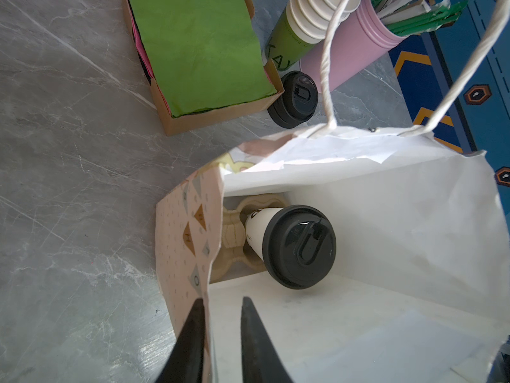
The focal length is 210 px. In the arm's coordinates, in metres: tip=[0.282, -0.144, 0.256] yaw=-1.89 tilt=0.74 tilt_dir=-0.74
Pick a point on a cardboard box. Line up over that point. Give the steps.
Cardboard box: pixel (206, 117)
Where the gripper would land: (167, 257)
Error right in the picture ≈ 0.046 m
Error up in the picture ≈ 0.196 m
Picture right, in the arm's axes = (cos(yaw), sin(yaw)) = (cos(-1.89), sin(-1.89)) = (-0.314, -0.949)
Picture up, in the arm's axes = (-sin(yaw), cos(yaw)) = (0.949, -0.314)
Move = error right * picture right + error up * picture up = 0.046 * (-0.314, -0.949) + 0.196 * (0.949, -0.314) = (0.172, -0.105) m
New position = tip + move = (0.282, -0.144) + (0.172, -0.105) = (0.454, -0.249) m
Length of the move = sqrt(0.172^2 + (-0.105)^2) = 0.202 m
Lined up already (within 0.02 m)? 0.202 >= 0.02, so no
